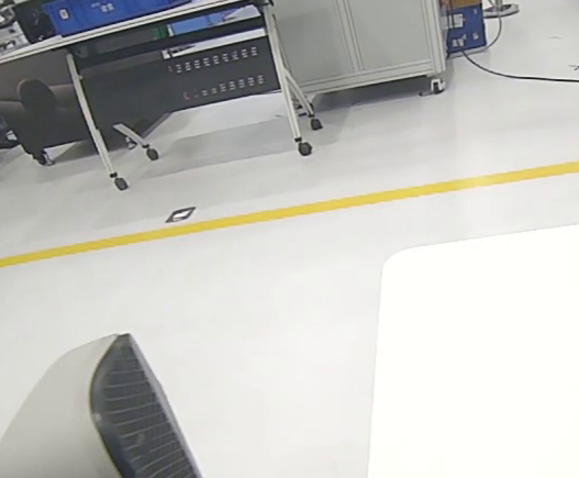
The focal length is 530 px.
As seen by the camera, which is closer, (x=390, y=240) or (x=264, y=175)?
(x=390, y=240)

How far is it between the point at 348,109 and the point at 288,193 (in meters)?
0.990

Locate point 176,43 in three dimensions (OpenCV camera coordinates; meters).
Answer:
(-0.537, -0.951, 3.059)

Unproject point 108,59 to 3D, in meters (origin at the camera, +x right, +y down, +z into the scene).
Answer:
(-0.902, -0.892, 3.207)

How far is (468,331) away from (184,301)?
5.829ft

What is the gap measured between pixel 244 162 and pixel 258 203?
1.797ft

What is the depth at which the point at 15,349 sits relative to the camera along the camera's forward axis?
2192 millimetres

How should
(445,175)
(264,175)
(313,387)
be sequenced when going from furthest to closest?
1. (264,175)
2. (445,175)
3. (313,387)

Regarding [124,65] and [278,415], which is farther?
[124,65]

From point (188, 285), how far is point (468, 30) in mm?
2700

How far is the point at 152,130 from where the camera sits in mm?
4183

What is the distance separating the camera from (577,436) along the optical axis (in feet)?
0.932

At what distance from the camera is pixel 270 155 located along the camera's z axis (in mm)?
3082

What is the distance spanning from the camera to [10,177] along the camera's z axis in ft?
13.927

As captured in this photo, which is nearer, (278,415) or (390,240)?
(278,415)

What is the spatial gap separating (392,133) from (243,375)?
5.650 feet

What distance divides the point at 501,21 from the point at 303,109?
2.022 metres

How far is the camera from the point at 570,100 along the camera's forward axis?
2.601 meters

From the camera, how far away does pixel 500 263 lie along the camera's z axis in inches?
17.79

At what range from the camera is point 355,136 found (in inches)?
116.77

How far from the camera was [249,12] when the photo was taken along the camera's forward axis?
9.670 ft

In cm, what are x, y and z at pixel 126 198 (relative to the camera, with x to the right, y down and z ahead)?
(-84.6, -19.6, 318.4)

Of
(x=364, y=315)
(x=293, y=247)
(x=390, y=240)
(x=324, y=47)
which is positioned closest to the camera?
(x=364, y=315)
